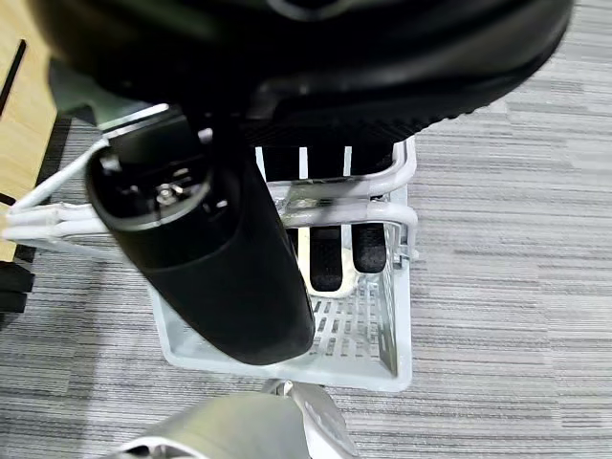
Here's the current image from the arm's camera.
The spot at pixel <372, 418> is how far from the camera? 22.3 in
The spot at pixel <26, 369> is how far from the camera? 23.1 in
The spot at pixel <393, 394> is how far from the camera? 22.9 in
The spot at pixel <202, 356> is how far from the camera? 12.5 in
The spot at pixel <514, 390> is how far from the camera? 22.9 in
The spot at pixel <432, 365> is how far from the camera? 23.4 in
